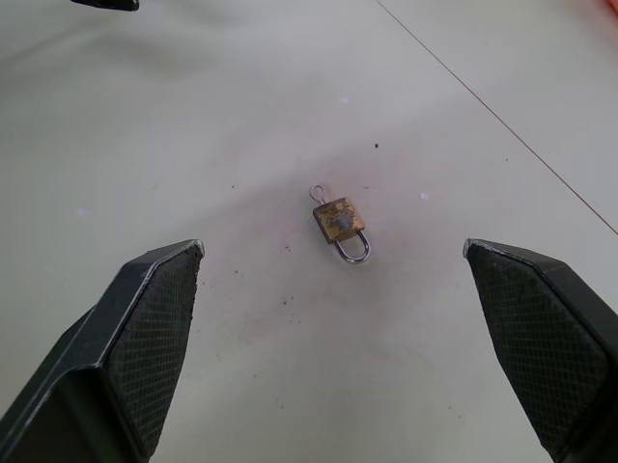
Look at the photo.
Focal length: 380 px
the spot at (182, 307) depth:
8.8 cm
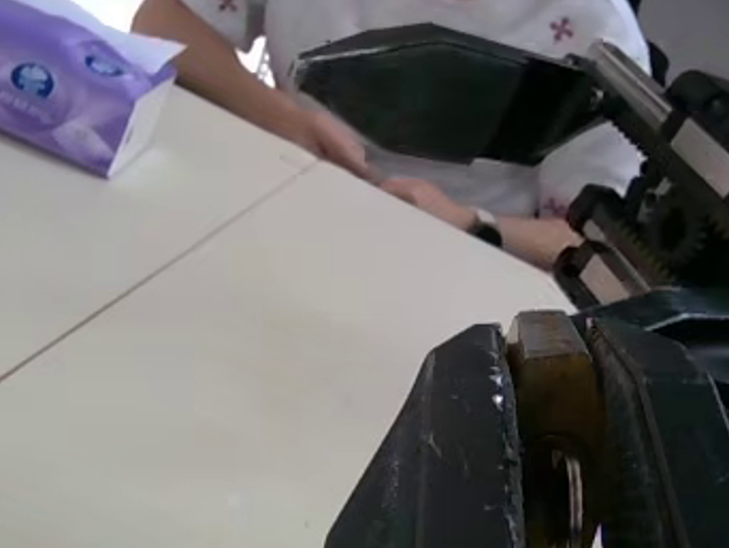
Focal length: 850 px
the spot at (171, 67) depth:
58.5 cm
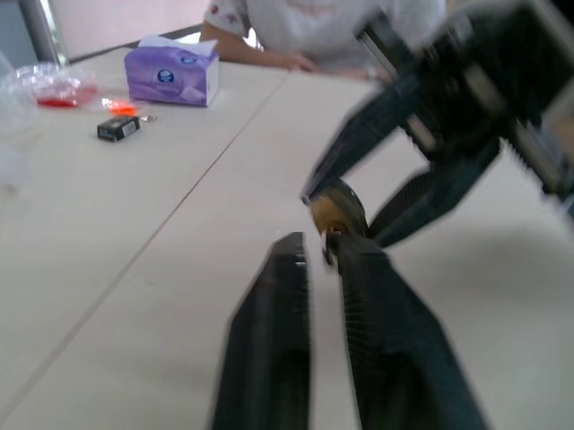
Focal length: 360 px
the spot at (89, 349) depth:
21.2 cm
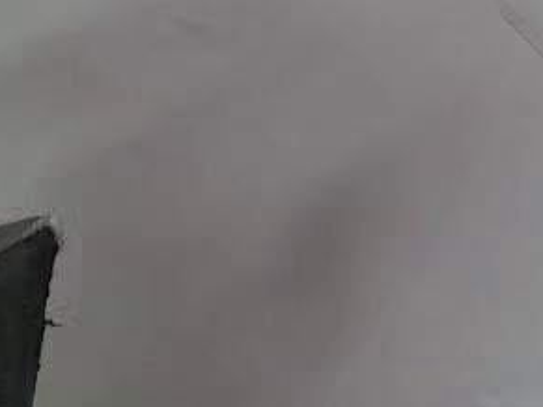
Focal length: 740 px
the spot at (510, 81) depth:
25.8 cm
